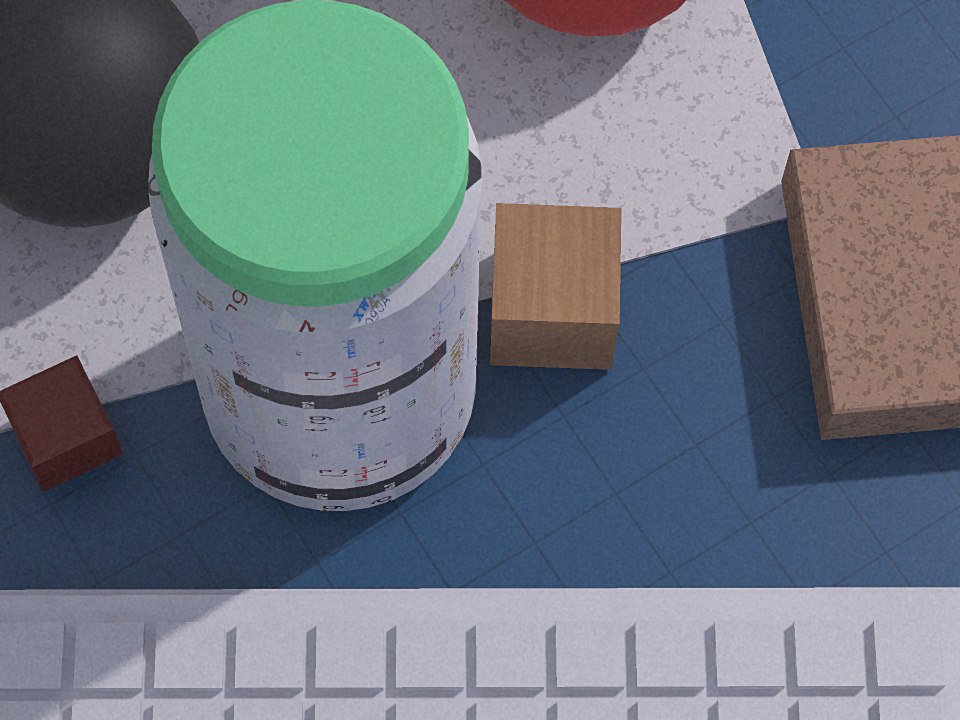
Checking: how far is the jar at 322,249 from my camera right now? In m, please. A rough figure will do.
0.49 m
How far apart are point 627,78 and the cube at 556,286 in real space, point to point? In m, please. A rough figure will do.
0.08 m
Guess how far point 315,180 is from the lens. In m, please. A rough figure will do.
0.50 m
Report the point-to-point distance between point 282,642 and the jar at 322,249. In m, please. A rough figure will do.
0.14 m
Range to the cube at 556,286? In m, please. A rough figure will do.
0.61 m
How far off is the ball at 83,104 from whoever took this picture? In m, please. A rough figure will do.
0.59 m
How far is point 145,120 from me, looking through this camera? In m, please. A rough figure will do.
0.60 m
